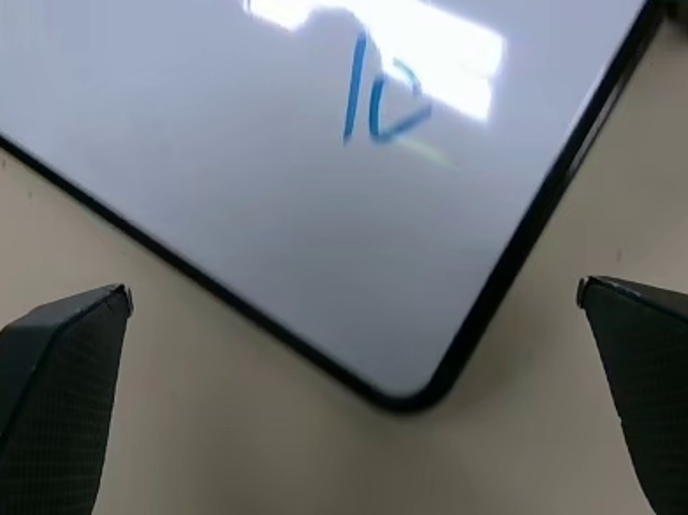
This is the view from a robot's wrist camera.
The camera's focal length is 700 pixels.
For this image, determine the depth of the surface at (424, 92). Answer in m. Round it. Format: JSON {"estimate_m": 0.16}
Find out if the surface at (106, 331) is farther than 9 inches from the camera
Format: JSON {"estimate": false}
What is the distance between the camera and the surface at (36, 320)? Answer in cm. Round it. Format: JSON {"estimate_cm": 8}
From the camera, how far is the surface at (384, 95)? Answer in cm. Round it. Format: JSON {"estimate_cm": 16}
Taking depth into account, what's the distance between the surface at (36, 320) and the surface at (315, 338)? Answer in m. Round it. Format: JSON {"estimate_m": 0.10}
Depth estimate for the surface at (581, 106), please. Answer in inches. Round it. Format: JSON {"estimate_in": 6}
